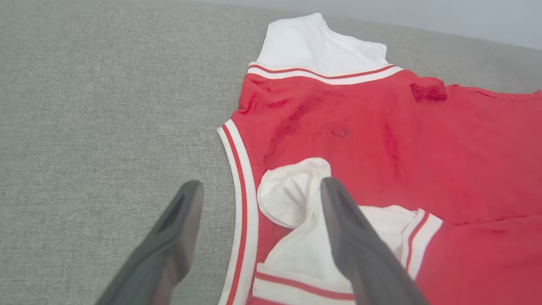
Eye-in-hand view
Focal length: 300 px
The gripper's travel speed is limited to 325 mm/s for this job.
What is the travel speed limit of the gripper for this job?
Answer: 325 mm/s
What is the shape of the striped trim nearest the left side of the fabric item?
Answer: It is a long, narrow, gently curved band.
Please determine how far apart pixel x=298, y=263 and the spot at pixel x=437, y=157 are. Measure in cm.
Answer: 17.3
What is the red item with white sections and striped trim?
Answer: A piece of clothing
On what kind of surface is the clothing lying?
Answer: A grey, fabric-like surface
